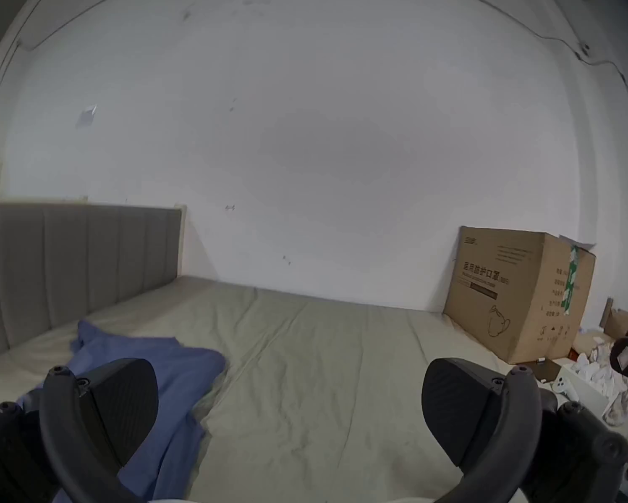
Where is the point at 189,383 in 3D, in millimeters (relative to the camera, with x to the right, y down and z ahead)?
(-241, 267, 386)

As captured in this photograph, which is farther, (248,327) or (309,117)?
(309,117)

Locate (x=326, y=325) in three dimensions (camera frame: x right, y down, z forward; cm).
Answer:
(5.1, 27.9, 87.1)

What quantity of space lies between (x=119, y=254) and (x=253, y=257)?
66.5 centimetres

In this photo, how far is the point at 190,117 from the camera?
1100 mm

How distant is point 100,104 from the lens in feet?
3.38

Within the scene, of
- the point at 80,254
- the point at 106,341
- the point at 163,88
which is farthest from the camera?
the point at 163,88

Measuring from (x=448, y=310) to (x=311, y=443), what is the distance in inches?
45.31

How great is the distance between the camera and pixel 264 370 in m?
0.53

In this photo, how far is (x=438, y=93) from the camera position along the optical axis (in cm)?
109.8

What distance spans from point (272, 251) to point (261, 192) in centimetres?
30.8

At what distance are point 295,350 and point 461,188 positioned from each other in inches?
47.52

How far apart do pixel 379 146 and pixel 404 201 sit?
1.029 feet

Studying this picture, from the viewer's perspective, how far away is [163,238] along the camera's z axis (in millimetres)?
961

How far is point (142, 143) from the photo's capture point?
1.10 m

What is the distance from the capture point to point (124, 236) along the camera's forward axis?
0.69 m

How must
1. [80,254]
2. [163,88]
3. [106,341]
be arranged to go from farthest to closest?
[163,88], [80,254], [106,341]

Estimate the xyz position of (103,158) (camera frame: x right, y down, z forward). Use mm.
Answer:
(-1393, -633, 1098)

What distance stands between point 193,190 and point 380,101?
3.719 feet

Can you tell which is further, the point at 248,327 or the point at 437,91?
the point at 437,91

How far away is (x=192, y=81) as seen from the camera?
3.500ft

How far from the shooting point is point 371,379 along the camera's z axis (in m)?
0.56

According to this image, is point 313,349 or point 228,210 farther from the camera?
point 228,210
